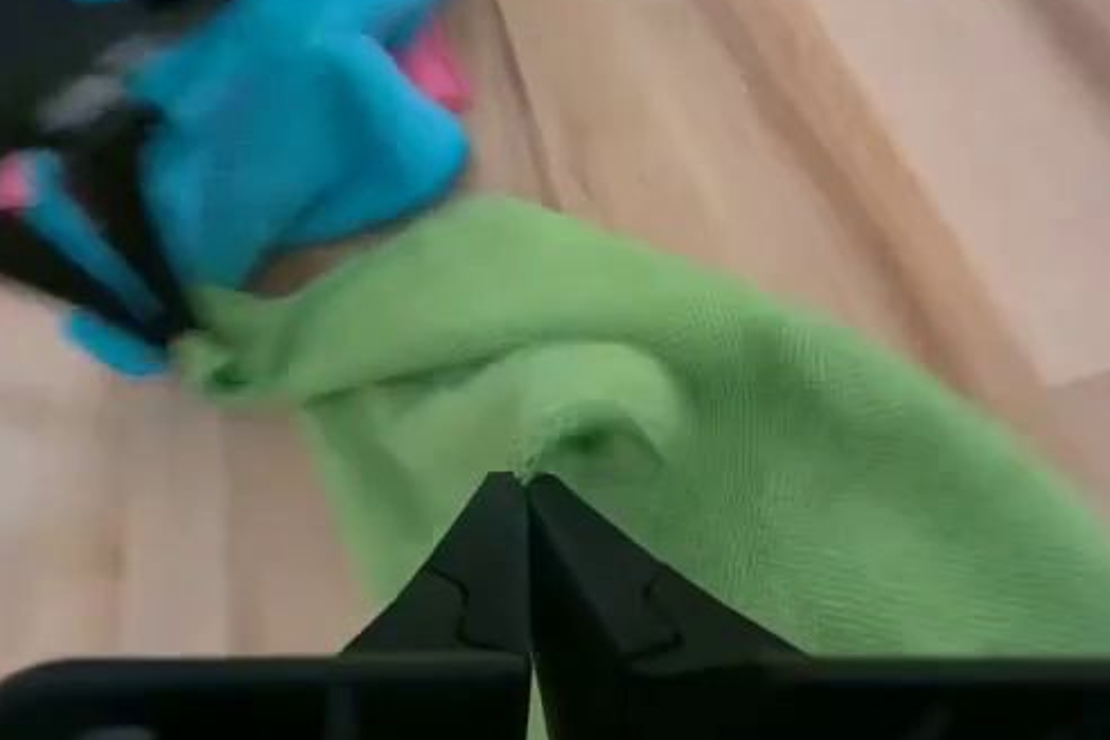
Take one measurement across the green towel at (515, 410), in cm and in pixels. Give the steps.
Actual span ≈ 22.3 cm
Opposite edges: (185, 373), (1046, 470)
Span in pixels = √((1046 − 185)² + (470 − 373)²) = 866 px
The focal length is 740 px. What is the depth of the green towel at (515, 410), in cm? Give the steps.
Distance from the camera = focal length × actual span ÷ span in pixels = 740 × 22.3 ÷ 866 = 19.1 cm
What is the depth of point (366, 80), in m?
0.24
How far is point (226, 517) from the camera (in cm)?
25.2
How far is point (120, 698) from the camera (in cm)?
3.5
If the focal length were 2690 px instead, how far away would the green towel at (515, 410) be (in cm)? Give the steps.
Distance from the camera = focal length × actual span ÷ span in pixels = 2690 × 22.3 ÷ 866 = 69.3 cm
